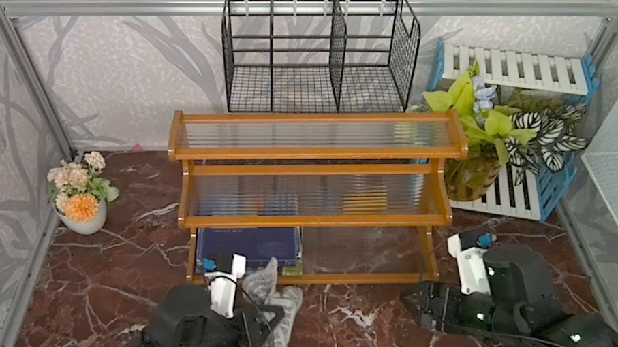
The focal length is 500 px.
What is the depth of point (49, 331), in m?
0.94
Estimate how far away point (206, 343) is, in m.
0.66
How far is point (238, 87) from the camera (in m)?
0.96
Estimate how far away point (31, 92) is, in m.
1.09
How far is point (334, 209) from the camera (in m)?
1.12
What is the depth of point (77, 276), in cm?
101.9
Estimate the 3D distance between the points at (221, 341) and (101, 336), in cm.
36.9
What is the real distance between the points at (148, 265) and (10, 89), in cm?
46.4
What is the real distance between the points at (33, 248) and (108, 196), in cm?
24.0
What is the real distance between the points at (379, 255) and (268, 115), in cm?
38.1
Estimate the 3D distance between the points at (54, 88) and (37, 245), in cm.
35.4
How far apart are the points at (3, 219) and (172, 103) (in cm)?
43.2
